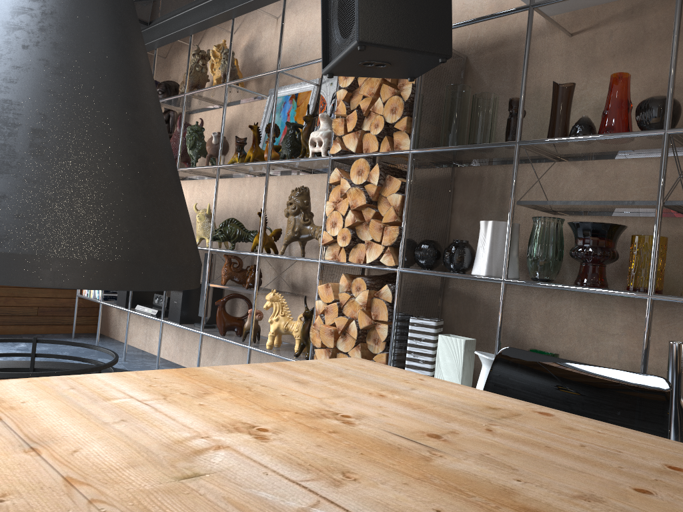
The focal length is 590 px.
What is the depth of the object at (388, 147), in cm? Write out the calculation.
Edge pixels: (362, 148), (409, 148)
Real size ≈ 24.9 cm
Size in the image = 409 − 362 = 47 px
Distance from the camera = focal length × real size / size in the image = 590 × 24.9 / 47 = 312.6 cm
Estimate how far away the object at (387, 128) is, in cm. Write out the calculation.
Edge pixels: (369, 126), (411, 128)
Real size ≈ 21.8 cm
Size in the image = √((411 − 369)² + (128 − 126)²) = 42 px
Distance from the camera = focal length × real size / size in the image = 590 × 21.8 / 42 = 306.2 cm
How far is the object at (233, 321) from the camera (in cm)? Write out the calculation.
Edge pixels: (238, 293), (238, 336)
Real size ≈ 29.2 cm
Size in the image = 336 − 293 = 43 px
Distance from the camera = focal length × real size / size in the image = 590 × 29.2 / 43 = 400.7 cm
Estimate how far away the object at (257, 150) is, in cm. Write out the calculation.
Edge pixels: (255, 123), (255, 162)
Real size ≈ 25.8 cm
Size in the image = 162 − 123 = 39 px
Distance from the camera = focal length × real size / size in the image = 590 × 25.8 / 39 = 390.3 cm
